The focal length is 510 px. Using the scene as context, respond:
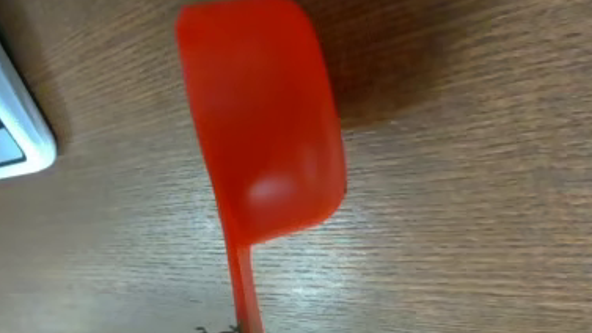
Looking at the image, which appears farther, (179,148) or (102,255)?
(102,255)

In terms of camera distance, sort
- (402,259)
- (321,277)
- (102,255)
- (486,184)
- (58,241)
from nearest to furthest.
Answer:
1. (486,184)
2. (402,259)
3. (321,277)
4. (102,255)
5. (58,241)

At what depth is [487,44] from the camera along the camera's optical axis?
115mm

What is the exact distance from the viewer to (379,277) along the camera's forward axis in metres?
0.164

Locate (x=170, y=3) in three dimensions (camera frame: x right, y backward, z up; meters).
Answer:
(-0.040, -0.164, 0.052)

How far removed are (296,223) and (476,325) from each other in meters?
0.080

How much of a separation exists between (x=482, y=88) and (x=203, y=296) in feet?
0.515

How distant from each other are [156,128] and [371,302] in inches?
4.02

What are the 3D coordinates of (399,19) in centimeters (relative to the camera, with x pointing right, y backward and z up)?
(2.6, -12.4, 3.6)

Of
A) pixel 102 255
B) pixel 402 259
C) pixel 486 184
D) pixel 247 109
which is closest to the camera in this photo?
pixel 247 109

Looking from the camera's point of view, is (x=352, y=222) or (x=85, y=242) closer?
(x=352, y=222)

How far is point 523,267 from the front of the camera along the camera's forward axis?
0.134m

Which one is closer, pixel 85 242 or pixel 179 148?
pixel 179 148

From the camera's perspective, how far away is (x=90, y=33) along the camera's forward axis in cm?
19.4

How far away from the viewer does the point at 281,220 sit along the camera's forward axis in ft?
0.330

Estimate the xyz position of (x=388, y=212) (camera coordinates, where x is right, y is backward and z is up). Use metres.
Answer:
(0.028, -0.151, -0.014)

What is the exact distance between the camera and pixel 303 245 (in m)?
0.177

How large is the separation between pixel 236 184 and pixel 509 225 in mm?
76

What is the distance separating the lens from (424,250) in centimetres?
14.9

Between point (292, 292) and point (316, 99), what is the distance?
4.33 inches

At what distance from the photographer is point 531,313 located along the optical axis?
0.452 feet

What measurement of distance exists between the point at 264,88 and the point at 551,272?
0.090m

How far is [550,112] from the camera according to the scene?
0.114 m
